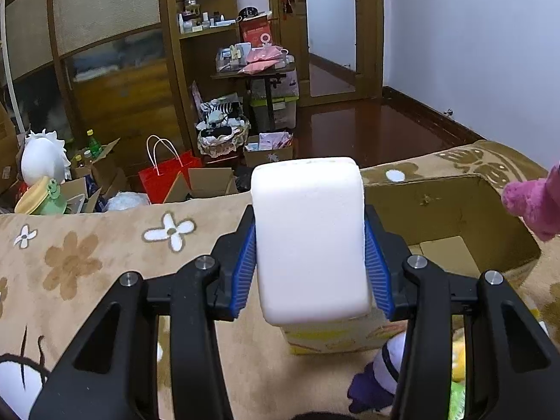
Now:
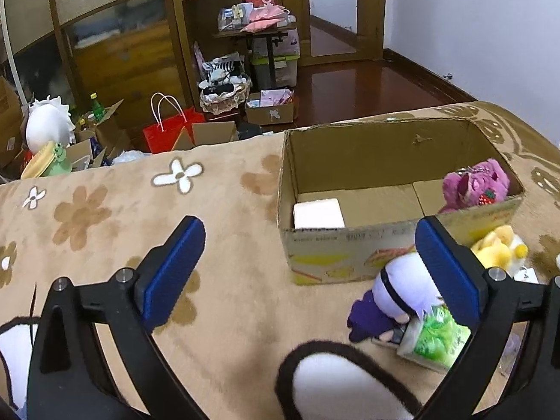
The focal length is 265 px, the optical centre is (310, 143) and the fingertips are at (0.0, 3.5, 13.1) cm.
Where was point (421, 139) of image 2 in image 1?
[430, 199]
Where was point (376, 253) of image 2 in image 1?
[380, 329]
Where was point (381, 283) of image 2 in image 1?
[381, 360]
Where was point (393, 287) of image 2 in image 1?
[394, 367]
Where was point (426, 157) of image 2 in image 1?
[432, 216]
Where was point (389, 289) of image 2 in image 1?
[389, 367]
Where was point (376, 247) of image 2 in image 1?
[380, 324]
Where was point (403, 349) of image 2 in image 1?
out of view
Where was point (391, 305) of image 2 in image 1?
[392, 383]
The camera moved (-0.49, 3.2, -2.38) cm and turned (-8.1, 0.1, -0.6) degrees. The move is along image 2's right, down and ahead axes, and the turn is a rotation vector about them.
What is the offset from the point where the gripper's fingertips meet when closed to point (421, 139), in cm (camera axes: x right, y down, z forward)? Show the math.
Match in image 1: (430, 199)
Lens distortion: too large to triangulate
Depth ≈ 31.9 cm
Right of the camera ≈ 14.3 cm
Down from the camera ≈ -0.5 cm
From the fingertips = (right, down, depth) - fingertips = (14.3, -0.5, 31.9) - (0.0, 3.5, 13.1) = (14.3, -4.0, 18.8) cm
Would the fingertips close on that exact spot? no
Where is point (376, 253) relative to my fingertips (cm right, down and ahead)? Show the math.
Match in image 1: (380, 329)
Lens distortion: too large to triangulate
Depth ≈ 22.0 cm
Right of the camera ≈ 6.0 cm
Down from the camera ≈ 10.0 cm
From the fingertips = (right, down, depth) - fingertips = (6.0, 10.0, 22.0) - (0.0, 3.5, 13.1) = (6.0, 6.5, 8.9) cm
Would the fingertips close on that exact spot? no
